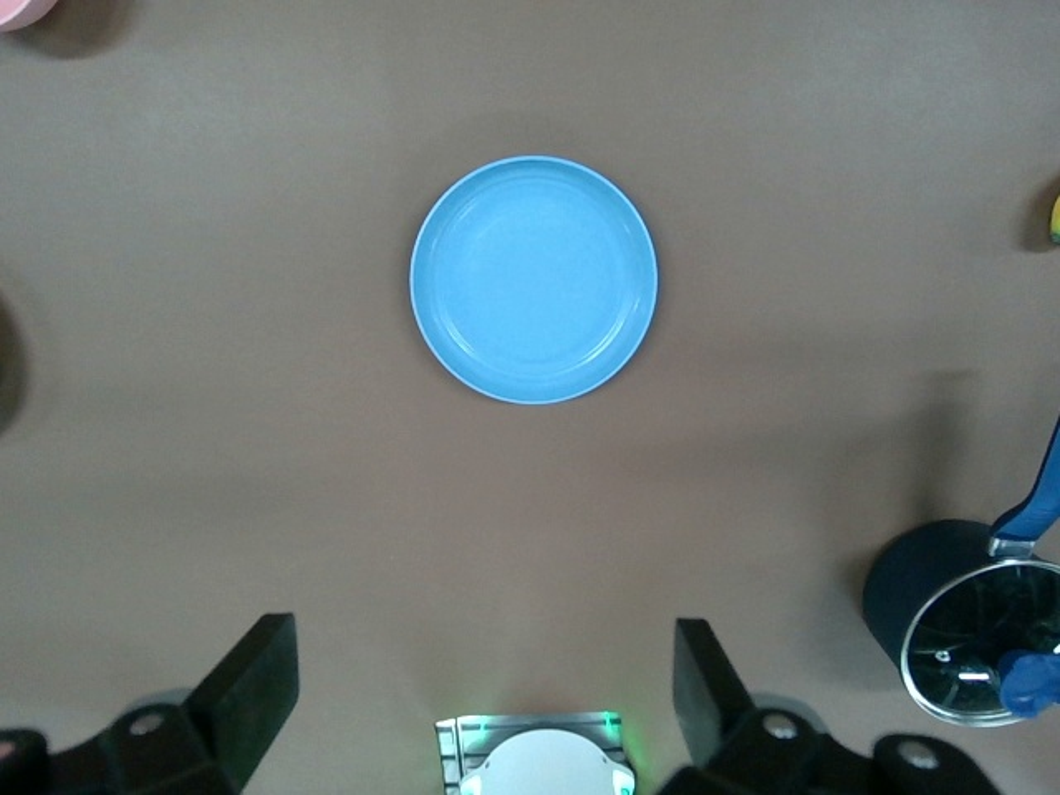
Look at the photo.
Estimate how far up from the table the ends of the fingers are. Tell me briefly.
The tips are 15.8 inches up.
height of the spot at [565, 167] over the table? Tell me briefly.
It's 0.6 inches up.
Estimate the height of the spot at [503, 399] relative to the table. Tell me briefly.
It's 0.7 inches up.
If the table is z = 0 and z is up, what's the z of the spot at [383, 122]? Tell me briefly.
It's 0.0 inches up.
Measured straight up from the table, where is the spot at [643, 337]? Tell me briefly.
It's 0.6 inches up.
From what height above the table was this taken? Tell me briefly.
The camera is at 21.3 inches.
